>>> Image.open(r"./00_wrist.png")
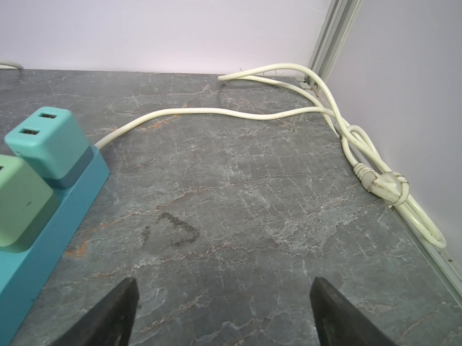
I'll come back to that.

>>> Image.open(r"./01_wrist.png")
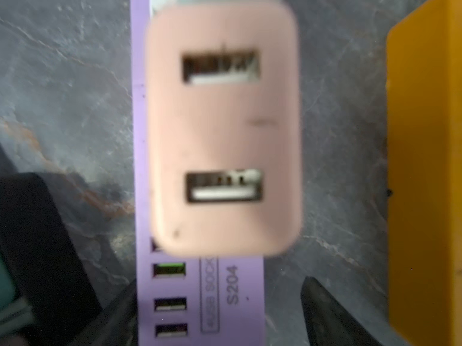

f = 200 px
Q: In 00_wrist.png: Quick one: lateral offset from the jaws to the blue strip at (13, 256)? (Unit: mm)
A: 132 mm left, more or less.
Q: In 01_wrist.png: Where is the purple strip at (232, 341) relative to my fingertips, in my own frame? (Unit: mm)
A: 4 mm right, 2 mm down and 19 mm back.
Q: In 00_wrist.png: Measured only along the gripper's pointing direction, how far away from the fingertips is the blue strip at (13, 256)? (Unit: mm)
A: Close to 33 mm.
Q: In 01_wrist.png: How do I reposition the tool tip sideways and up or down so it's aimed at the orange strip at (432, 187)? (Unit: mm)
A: Needs 91 mm right and 43 mm up to point at the orange strip at (432, 187).
